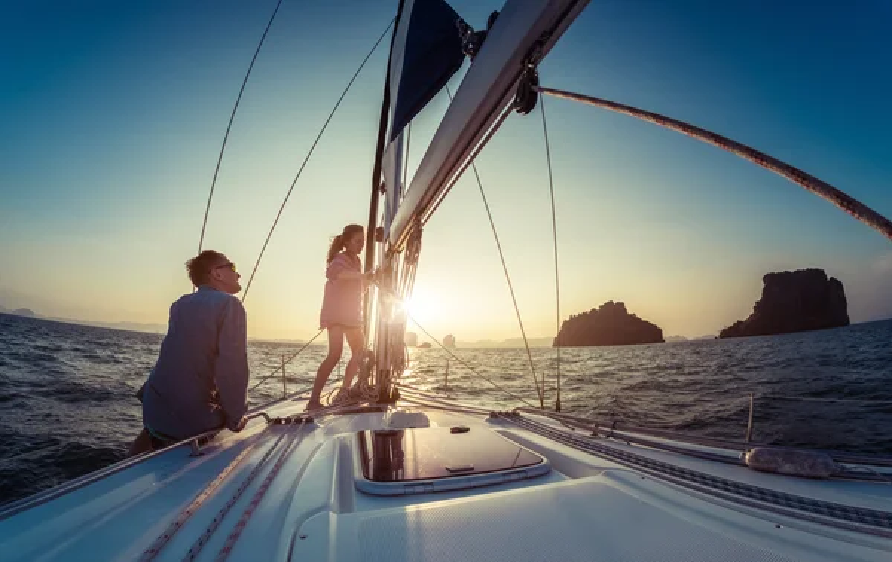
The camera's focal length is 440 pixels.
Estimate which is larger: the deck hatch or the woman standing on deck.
The woman standing on deck.
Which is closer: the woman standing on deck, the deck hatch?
The deck hatch.
